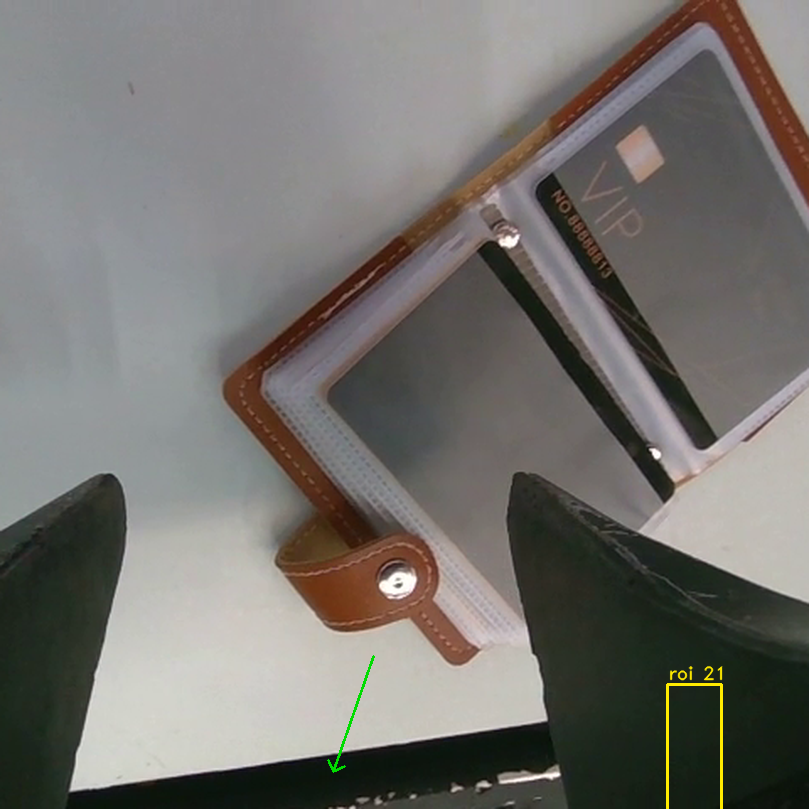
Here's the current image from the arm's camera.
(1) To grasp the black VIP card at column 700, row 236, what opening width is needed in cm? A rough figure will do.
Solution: Best guess: 5 cm.
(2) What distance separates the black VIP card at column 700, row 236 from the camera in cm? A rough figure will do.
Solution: The camera is 18 cm from the black VIP card at column 700, row 236.
